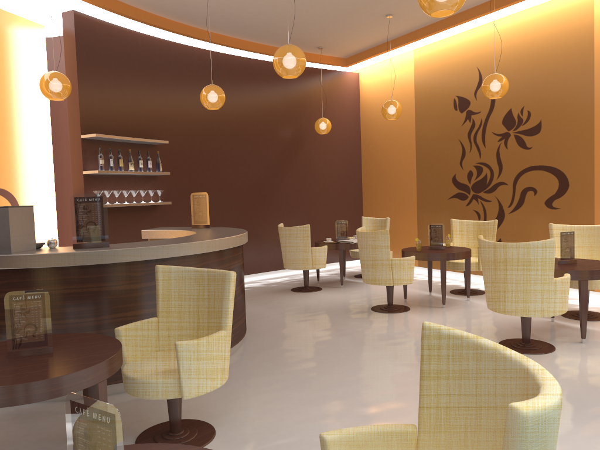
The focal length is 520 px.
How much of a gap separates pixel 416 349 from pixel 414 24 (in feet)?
17.7

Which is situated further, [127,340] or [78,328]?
[78,328]

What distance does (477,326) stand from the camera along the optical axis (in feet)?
18.0

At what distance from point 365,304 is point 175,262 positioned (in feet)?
10.8

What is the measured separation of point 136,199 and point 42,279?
11.9ft

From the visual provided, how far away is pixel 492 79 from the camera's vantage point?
597cm

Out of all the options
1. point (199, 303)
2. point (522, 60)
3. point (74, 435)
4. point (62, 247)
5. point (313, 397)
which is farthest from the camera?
point (522, 60)

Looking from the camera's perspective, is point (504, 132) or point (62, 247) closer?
point (62, 247)

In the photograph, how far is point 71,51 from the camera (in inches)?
252

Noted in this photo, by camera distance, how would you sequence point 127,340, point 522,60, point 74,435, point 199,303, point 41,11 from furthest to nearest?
point 522,60 → point 41,11 → point 199,303 → point 127,340 → point 74,435

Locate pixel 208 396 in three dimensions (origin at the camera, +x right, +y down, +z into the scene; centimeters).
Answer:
(-67, 126, 381)

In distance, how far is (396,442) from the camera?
170 centimetres

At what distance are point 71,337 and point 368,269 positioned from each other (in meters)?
3.84

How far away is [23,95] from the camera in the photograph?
21.5 feet

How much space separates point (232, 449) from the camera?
300 cm

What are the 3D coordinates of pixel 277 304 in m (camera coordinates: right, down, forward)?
(-0.30, 1.06, 6.89)

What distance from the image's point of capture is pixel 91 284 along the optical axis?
3.78 meters

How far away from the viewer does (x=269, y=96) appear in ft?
29.9

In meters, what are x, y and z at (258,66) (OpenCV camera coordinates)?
(-0.72, -2.73, 8.96)

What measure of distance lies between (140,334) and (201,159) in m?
5.22

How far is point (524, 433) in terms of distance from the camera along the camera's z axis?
103 centimetres

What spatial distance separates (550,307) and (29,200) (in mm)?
6069

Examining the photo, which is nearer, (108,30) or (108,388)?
(108,388)
